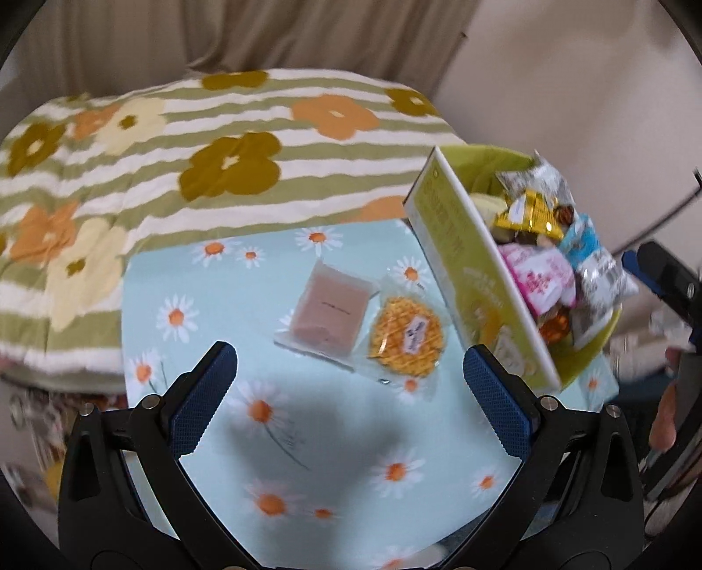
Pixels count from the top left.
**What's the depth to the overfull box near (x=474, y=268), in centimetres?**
about 29.7 cm

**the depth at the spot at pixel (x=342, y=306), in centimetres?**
about 29.3 cm

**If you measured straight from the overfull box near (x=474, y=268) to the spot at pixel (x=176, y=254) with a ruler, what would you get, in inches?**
about 15.2 in

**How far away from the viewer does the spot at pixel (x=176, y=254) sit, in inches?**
about 12.4 in

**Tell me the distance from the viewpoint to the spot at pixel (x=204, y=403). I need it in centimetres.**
about 7.7 cm

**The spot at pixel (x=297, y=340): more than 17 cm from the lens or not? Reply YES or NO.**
YES

